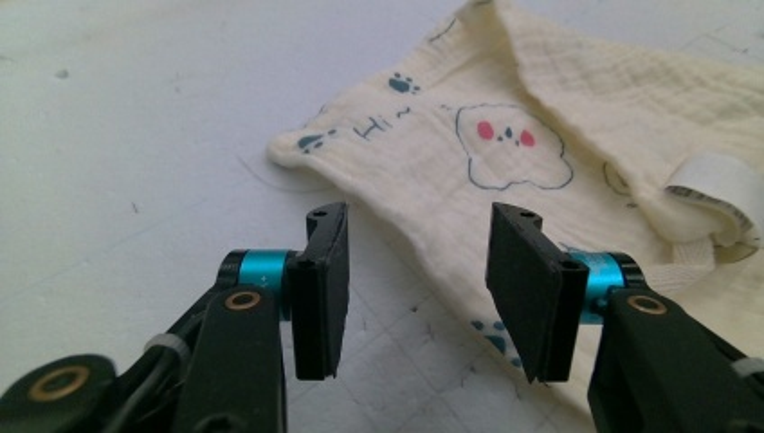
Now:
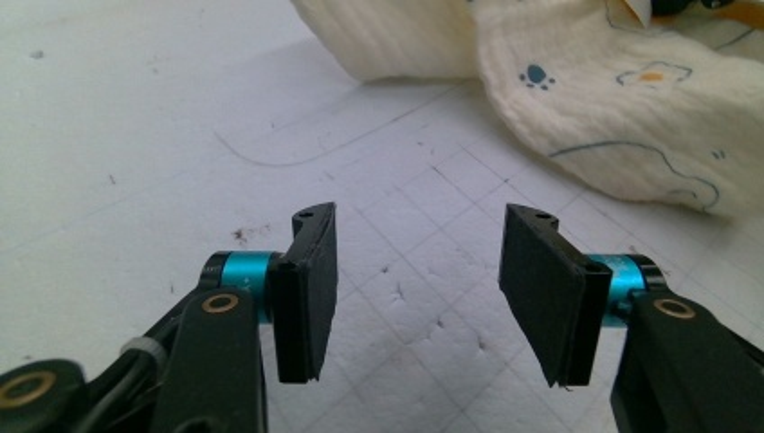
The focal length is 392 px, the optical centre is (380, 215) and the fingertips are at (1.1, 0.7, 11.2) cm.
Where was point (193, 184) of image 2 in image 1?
[216, 213]
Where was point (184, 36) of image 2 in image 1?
[206, 52]
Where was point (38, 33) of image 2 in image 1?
[64, 51]
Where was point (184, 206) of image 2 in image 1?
[207, 237]
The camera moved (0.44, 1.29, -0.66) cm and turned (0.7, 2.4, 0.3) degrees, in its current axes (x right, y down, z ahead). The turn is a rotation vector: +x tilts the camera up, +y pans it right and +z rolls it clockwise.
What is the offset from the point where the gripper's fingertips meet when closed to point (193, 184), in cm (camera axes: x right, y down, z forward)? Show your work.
In image 1: (216, 213)
Lens distortion: small
Without the rotation = (216, 213) rotated by (-0.7, -2.4, -0.3) degrees = (196, 219)
Shift in y = 219 - 184 = 35 px
Pixels from centre = 219 - 215 = 4 px
Depth = (focal length * move down - pixels from centre * move ahead) / shift = (392 * 1.29 - 4 * (-0.66)) / 35 = (505.68 - (-2.64)) / 35 = 508.32 / 35 = 14.5 cm
Right of the camera = (x - centre x) * depth / focal length = (193 - 380) * 14.5 / 392 = -6.9 cm
Down from the camera = (y - centre y) * depth / focal length = (184 - 215) * 14.5 / 392 = -1.1 cm
From the fingertips = (right, down, depth) - fingertips = (-6.9, -1.1, 14.5) - (1.1, 0.7, 11.2) = (-8.0, -1.8, 3.3) cm
Between the fingers? no
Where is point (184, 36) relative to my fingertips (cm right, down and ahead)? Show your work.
In image 1: (206, 52)
Lens distortion: small
Without the rotation = (206, 52) rotated by (-0.7, -2.4, -0.3) degrees = (186, 55)
Shift in y = 55 - 36 = 19 px
Pixels from centre = 55 - 215 = -160 px
Depth = (focal length * move down - pixels from centre * move ahead) / shift = (392 * 1.29 - (-160) * (-0.66)) / 19 = (505.68 - 105.6) / 19 = 400.08 / 19 = 21.1 cm
Right of the camera ~ -10.7 cm
Down from the camera ~ -9.7 cm
From the fingertips = (right, down, depth) - fingertips = (-10.7, -9.7, 21.1) - (1.1, 0.7, 11.2) = (-11.8, -10.4, 9.9) cm
Between the fingers? no
